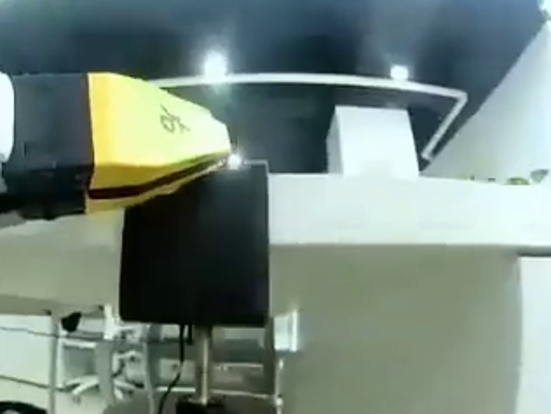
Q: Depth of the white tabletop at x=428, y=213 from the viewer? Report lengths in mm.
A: 122 mm.
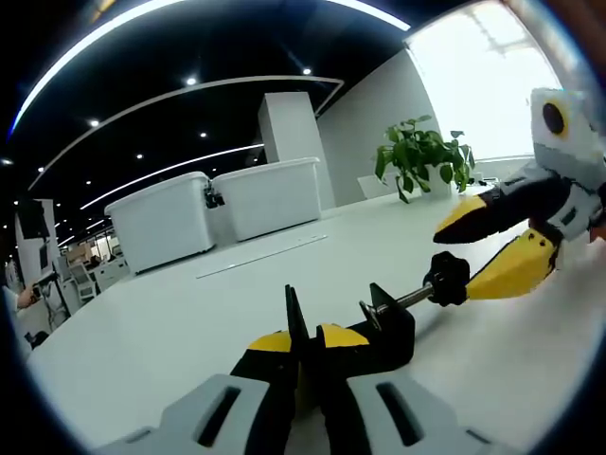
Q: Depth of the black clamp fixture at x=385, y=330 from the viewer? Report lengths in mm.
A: 89 mm.
